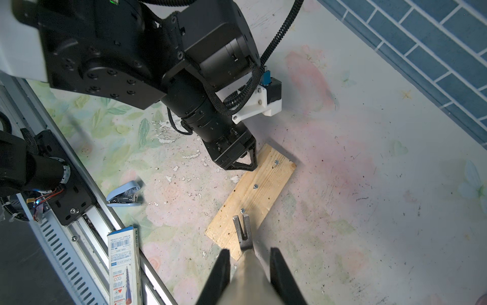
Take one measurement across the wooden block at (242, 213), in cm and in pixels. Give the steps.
True size ≈ 20.1 cm
Endpoints: (220, 246), (282, 155)
Size in the image = √((282 − 220)² + (246 − 155)²) = 110 px
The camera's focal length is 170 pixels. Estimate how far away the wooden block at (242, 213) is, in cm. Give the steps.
Depth = focal length × true size ÷ size in the image = 170 × 20.1 ÷ 110 = 31.1 cm
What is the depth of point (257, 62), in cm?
17.2
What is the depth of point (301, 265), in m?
0.342
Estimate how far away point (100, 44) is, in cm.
11.2
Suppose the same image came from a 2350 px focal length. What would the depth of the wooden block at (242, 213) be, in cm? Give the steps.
Depth = focal length × true size ÷ size in the image = 2350 × 20.1 ÷ 110 = 429.4 cm
